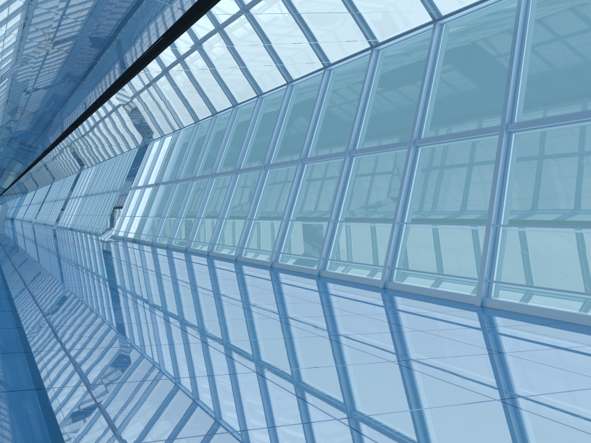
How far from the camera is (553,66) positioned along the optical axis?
53.4 m

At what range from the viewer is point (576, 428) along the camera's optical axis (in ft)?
10.7

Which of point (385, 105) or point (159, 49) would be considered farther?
point (385, 105)

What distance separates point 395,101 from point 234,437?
146 ft

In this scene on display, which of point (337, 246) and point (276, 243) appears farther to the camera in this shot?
point (337, 246)

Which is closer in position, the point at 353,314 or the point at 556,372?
the point at 556,372

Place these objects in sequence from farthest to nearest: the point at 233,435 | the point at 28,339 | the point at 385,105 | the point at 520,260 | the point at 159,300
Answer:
the point at 520,260
the point at 385,105
the point at 159,300
the point at 28,339
the point at 233,435

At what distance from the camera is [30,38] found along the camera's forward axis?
1009 centimetres

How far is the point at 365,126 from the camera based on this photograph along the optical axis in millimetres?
43062

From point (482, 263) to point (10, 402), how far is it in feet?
19.6

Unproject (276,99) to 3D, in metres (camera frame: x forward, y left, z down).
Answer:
(39.34, 1.29, -7.95)

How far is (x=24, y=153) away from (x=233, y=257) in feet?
59.9

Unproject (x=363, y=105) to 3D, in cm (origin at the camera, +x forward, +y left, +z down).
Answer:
(1189, -138, -227)

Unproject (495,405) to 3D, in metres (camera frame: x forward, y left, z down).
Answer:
(3.58, -1.04, 0.91)

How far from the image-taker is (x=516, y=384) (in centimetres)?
407

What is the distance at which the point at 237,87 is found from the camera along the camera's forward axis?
585 inches

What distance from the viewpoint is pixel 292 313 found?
260 inches

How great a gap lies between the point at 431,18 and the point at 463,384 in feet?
24.6

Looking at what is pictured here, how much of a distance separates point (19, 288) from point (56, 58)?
16.8ft

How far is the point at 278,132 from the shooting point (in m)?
15.4

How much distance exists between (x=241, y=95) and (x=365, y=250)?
2628cm

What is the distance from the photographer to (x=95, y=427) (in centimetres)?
297

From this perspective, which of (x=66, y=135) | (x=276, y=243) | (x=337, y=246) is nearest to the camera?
(x=276, y=243)
